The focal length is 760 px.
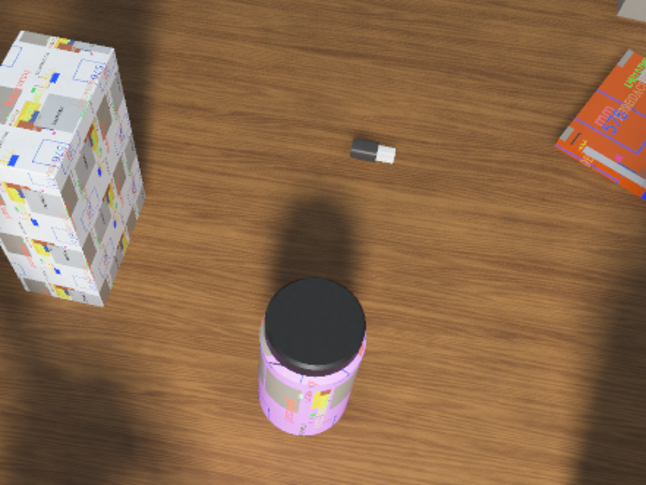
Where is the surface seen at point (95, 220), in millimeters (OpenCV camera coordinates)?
(-155, -15, 511)

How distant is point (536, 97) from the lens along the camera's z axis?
715mm

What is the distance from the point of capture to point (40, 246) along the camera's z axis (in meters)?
0.503

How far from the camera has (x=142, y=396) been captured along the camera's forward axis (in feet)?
1.762

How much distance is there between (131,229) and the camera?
0.599 metres

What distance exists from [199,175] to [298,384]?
258 mm

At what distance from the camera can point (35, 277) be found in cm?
54.7

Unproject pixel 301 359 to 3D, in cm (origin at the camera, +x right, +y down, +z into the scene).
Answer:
(-1.3, 6.6, 42.7)

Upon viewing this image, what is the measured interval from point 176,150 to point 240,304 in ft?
0.519

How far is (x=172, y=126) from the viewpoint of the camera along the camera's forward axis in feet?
2.177

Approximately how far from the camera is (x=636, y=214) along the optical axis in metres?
0.655

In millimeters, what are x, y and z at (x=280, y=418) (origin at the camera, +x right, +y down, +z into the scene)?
(-29, 119, 508)

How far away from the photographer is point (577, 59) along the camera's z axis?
0.745 m

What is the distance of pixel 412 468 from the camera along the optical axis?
1.731 ft
